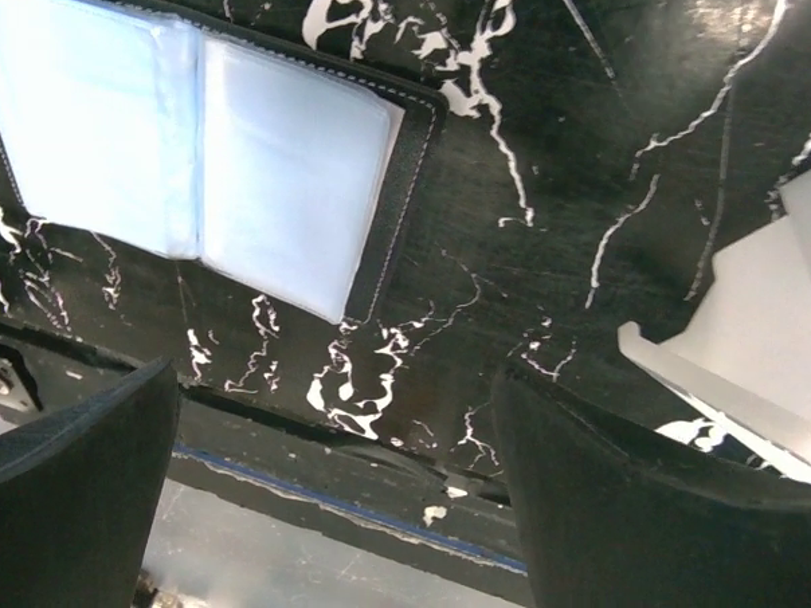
- Is the card holder at 199,141 leftwards compared to the claw?
- Yes
- my fingertips and the black cover at 420,101, less than 170 mm apart?
- Yes
- Would the hand remain short of the card holder at 199,141 following a 180 mm forward move along its axis?
- No
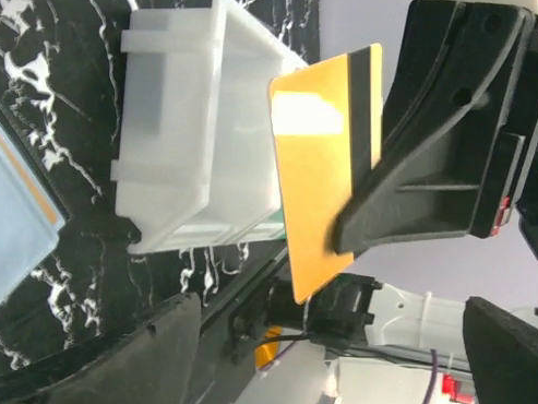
- my fingertips and the orange-tan card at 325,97, less than 100 mm apart?
- Yes
